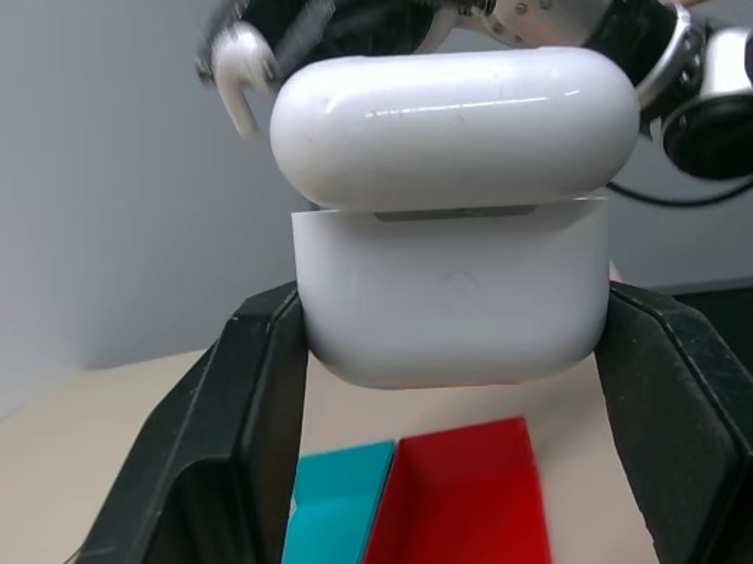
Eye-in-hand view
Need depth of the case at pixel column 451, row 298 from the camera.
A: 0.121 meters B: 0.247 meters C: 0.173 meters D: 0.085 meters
D: 0.085 meters

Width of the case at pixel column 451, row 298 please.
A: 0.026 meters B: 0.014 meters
A: 0.026 meters

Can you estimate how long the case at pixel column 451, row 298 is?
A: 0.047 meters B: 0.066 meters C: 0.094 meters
A: 0.047 meters

